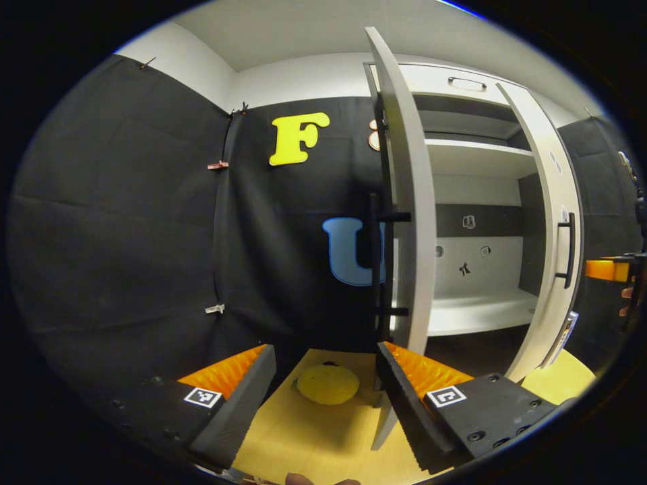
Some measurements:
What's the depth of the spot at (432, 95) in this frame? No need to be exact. 0.36 metres
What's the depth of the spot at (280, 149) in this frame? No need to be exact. 0.92 metres
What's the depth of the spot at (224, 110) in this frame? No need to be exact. 0.87 metres
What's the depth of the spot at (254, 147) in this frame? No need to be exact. 0.93 metres
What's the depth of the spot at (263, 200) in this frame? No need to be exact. 0.93 metres
